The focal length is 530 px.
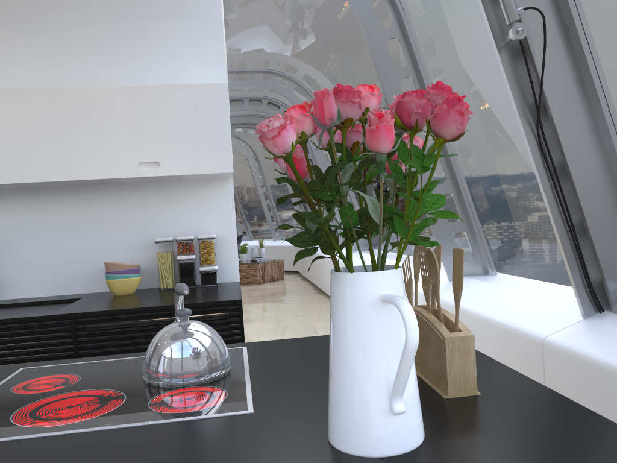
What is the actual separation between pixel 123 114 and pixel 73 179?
46 cm

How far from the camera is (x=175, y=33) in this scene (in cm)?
334

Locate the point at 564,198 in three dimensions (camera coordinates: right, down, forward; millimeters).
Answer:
(1126, -147, 2351)

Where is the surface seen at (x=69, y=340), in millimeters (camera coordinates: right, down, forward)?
(-1124, 512, 2514)

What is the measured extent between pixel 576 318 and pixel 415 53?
2.19 meters

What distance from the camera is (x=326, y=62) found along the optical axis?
5930mm

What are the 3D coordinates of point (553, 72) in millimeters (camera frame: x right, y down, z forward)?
(1039, -673, 2266)

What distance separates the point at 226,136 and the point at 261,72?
4406 millimetres

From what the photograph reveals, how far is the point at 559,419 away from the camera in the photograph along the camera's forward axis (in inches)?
36.6

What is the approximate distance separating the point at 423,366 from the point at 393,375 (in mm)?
406

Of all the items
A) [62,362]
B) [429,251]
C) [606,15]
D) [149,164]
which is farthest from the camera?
[149,164]

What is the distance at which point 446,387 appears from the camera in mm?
1077

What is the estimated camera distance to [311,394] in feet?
3.75

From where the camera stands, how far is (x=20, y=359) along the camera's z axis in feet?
8.16

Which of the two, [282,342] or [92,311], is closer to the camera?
[282,342]

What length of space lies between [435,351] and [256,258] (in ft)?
31.9

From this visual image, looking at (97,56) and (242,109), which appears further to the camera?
(242,109)

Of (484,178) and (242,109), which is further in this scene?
(242,109)

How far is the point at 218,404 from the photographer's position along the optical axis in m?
1.11

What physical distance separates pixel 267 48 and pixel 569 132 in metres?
4.63

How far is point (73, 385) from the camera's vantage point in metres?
1.32

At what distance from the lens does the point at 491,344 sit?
113 inches

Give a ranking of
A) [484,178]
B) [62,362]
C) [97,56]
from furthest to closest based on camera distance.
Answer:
1. [484,178]
2. [97,56]
3. [62,362]
